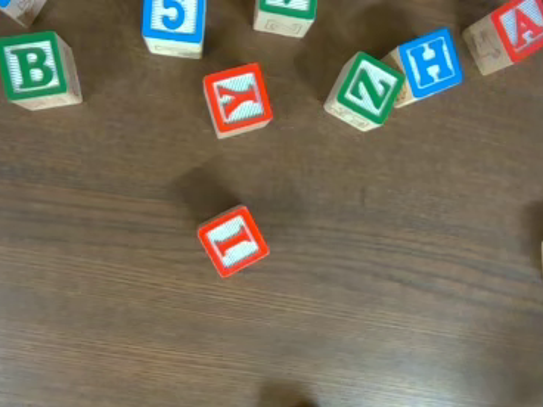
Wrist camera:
Operator: narrower than 50mm, the red-framed block at column 229, row 235?
1. Yes
2. No
Robot: 1
